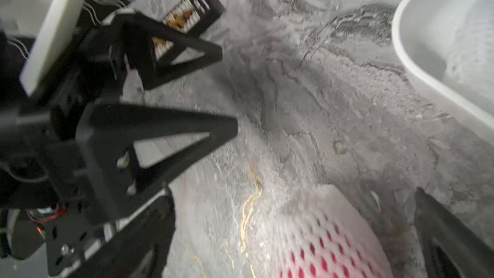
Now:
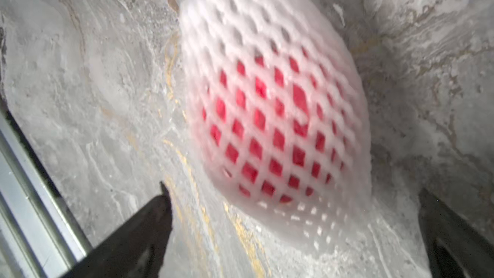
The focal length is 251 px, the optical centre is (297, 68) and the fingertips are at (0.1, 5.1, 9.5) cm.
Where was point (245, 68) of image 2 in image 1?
[315, 271]
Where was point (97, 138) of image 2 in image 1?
out of view
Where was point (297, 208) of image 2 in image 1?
out of view
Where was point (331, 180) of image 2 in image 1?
out of view
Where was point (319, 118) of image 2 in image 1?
out of view
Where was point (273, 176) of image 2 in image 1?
out of view
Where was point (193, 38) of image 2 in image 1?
[284, 242]
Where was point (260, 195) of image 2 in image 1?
out of view
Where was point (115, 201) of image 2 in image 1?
out of view
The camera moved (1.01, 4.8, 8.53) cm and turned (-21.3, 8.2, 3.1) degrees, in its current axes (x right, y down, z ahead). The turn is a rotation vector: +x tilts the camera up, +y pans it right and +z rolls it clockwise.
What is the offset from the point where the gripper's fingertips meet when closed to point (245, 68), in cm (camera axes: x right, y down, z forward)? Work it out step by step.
In image 1: (315, 271)
Lens distortion: small, but non-square pixels can throw off triangulation
Depth ≈ 9.9 cm
Right of the camera = (x - centre x) * depth / focal length = (245 - 297) * 9.9 / 251 = -2.1 cm
Down from the camera = (y - centre y) * depth / focal length = (68 - 68) * 9.9 / 251 = 0.0 cm
From the fingertips = (right, down, depth) - fingertips = (-2.1, 0.0, 9.9) - (0.1, 5.1, 9.5) = (-2.2, -5.1, 0.4) cm
Between the fingers? no
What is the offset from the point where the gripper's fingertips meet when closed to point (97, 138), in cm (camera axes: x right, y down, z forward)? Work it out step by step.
In image 1: out of view, so can't triangulate
Depth ≈ 19.0 cm
Right of the camera ≈ -15.1 cm
Down from the camera ≈ 5.0 cm
From the fingertips = (right, down, depth) - fingertips = (-15.1, 5.0, 19.0) - (0.1, 5.1, 9.5) = (-15.2, -0.1, 9.5) cm
Between the fingers? no
